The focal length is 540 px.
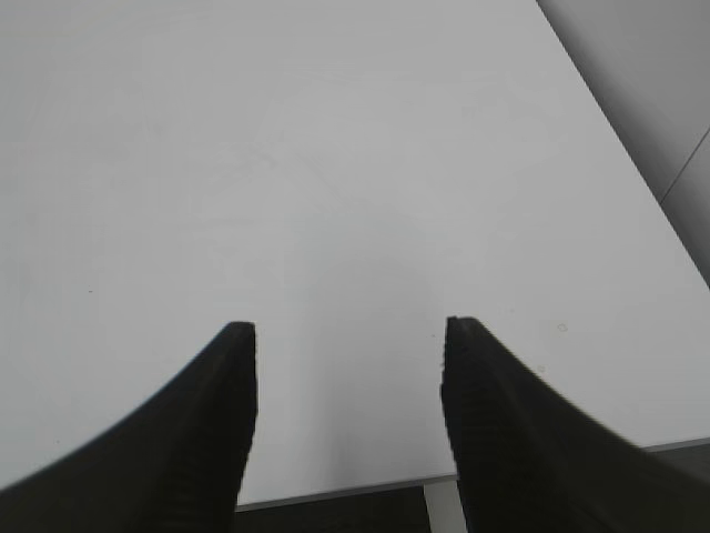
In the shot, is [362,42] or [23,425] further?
[362,42]

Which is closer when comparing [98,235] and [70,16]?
[98,235]

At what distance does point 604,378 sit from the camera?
1.201ft

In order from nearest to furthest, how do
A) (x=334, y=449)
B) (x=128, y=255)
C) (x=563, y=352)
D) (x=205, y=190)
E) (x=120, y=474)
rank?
(x=120, y=474) < (x=334, y=449) < (x=563, y=352) < (x=128, y=255) < (x=205, y=190)

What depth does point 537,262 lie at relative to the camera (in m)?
0.421

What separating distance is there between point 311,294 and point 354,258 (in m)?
0.046

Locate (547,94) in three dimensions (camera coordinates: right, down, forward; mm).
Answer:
(188, -149, 541)

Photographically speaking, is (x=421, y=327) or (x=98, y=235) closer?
(x=421, y=327)

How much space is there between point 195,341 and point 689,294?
14.14 inches

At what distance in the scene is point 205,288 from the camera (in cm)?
40.3

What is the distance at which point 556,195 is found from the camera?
18.19 inches

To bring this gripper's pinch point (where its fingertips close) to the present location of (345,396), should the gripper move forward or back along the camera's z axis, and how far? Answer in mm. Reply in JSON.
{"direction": "forward", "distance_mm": 234}

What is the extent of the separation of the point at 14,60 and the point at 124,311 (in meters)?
0.345

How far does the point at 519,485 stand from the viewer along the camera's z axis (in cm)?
7.5

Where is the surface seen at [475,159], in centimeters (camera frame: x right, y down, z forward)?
(10.5, -7.8, 48.7)

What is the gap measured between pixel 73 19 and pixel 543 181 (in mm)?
528

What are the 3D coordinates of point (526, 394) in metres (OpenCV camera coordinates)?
(0.027, 0.023, 0.086)

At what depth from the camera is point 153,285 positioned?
1.324 ft

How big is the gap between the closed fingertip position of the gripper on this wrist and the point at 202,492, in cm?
4.6

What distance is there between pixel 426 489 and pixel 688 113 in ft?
1.289

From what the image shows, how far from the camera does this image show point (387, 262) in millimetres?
419

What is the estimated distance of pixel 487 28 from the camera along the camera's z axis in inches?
23.98

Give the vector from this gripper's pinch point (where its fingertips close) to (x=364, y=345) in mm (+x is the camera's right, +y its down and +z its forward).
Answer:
(6, 44, 256)

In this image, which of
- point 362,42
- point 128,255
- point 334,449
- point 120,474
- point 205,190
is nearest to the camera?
point 120,474

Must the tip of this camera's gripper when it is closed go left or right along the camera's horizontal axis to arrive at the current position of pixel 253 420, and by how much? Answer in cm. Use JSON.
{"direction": "left", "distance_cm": 2.1}

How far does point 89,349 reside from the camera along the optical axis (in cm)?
37.3

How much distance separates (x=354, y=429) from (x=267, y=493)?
6.3 centimetres
